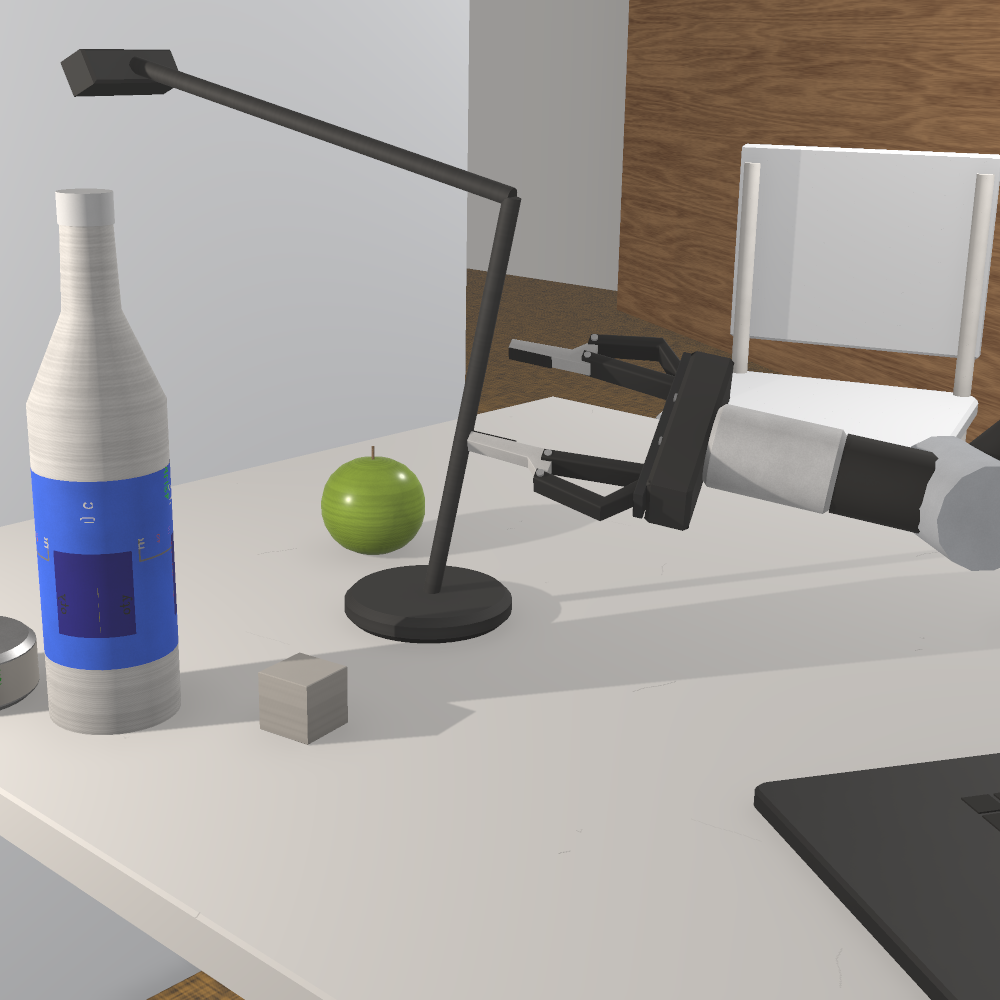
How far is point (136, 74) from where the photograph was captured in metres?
1.052

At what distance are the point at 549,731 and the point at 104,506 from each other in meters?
0.281

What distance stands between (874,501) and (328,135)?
0.426m

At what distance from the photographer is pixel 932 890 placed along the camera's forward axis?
0.689 meters

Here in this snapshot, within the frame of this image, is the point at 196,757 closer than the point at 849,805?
No

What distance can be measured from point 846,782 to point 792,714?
11.0cm

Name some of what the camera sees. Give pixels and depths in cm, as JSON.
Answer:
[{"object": "cube", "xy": [303, 698], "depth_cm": 84.0}]

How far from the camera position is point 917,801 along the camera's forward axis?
0.771 m

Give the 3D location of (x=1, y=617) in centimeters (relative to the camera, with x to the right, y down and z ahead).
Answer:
(-30.9, 7.3, 93.0)

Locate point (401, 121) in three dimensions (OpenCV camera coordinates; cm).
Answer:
(-10.8, -41.5, 164.5)

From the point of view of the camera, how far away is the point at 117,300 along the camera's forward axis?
0.817m

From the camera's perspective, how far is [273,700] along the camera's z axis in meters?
0.853

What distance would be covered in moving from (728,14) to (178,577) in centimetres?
434.2

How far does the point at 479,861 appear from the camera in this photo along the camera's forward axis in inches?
28.72

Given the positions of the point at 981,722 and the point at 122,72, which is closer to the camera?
the point at 981,722

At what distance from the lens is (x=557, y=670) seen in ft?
3.132

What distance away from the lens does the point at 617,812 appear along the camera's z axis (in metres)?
0.779

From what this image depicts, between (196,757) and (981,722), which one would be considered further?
(981,722)
